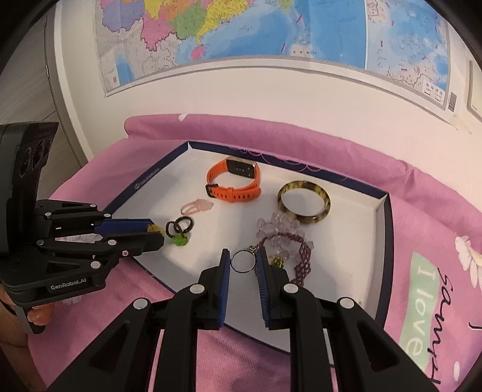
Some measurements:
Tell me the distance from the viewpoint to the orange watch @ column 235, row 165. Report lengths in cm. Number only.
23.5
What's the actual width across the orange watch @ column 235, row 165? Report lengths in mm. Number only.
67
